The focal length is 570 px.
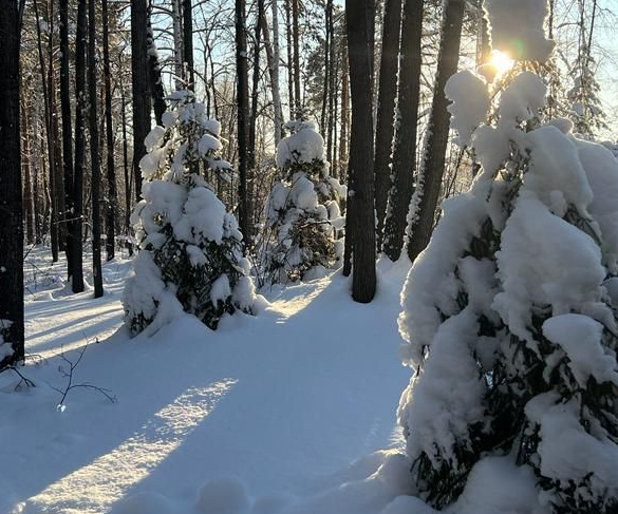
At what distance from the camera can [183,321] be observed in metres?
5.86

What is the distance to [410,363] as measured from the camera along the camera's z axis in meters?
2.84

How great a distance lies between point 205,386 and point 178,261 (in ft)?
6.00

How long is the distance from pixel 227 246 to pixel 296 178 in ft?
15.9

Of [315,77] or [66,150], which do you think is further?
[315,77]

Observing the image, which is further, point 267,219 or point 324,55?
point 324,55

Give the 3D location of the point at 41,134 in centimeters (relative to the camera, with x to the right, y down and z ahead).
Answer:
(-1384, -634, 2886)

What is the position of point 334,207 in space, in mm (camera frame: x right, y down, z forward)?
(484, -964, 11034)

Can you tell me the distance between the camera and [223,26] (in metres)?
15.9

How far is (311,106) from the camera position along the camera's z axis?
24.2 m

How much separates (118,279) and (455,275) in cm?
1343

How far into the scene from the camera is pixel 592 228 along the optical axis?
2.37 meters

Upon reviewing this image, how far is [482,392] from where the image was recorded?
2454mm

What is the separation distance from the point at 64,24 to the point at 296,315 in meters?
8.99

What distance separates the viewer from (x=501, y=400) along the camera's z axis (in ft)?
8.03

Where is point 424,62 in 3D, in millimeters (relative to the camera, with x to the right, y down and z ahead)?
(3203, -5420, 15792)

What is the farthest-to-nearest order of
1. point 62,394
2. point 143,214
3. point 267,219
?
1. point 267,219
2. point 143,214
3. point 62,394

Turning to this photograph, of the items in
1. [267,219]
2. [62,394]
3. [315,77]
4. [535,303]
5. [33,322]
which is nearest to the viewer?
[535,303]

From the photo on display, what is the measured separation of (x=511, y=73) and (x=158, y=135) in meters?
4.85

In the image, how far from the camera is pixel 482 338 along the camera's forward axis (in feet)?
8.19

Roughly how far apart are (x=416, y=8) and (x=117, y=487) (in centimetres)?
703

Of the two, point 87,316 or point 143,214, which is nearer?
point 143,214

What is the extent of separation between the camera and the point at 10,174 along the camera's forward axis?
5090 mm
